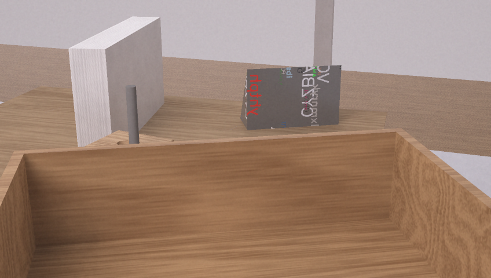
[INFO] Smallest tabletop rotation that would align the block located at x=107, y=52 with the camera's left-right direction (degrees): 82°
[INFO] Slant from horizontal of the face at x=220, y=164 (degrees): 90°
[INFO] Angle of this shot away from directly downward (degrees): 71°
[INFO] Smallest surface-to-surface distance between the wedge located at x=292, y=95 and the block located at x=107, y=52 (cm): 10.9cm
